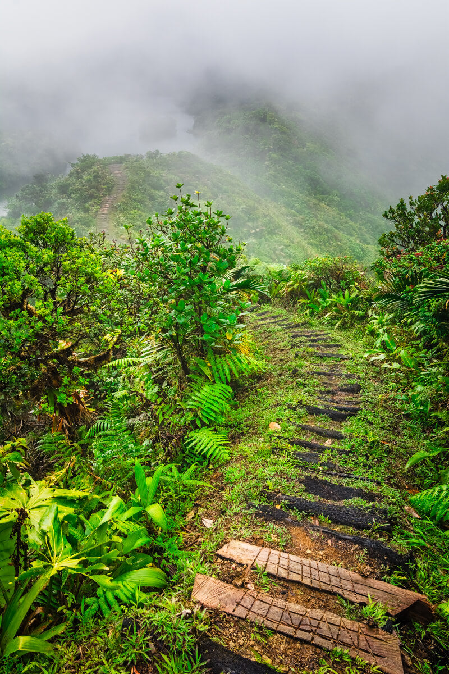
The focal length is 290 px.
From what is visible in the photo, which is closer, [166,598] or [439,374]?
[166,598]

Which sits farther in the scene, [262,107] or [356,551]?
[262,107]

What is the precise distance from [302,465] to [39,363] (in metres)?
3.25

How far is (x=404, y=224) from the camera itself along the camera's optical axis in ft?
25.1

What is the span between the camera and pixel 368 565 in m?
1.78

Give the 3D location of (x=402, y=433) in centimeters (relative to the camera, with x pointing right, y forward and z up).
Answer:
(182, 299, -99)

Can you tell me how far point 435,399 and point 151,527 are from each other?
3.03 metres

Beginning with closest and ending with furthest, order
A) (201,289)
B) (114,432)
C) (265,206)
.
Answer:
(114,432) < (201,289) < (265,206)

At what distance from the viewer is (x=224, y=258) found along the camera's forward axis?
11.5ft

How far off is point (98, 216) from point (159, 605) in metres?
18.8

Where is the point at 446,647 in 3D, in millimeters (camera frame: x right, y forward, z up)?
(1082, 1424, -1512)

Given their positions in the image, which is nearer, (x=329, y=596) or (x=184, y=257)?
(x=329, y=596)

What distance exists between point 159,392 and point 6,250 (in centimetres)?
224

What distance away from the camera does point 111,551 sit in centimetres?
159

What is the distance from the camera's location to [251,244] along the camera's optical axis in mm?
18672

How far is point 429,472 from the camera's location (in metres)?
2.50

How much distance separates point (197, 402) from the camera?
3070mm

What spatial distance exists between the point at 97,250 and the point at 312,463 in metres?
6.13

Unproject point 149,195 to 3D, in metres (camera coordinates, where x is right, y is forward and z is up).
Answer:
(-5.07, 19.75, 9.55)

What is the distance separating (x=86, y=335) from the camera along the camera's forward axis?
15.8ft

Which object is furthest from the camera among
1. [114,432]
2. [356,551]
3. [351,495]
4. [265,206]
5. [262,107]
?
[262,107]

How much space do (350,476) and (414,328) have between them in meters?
2.66

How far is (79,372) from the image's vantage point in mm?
3713
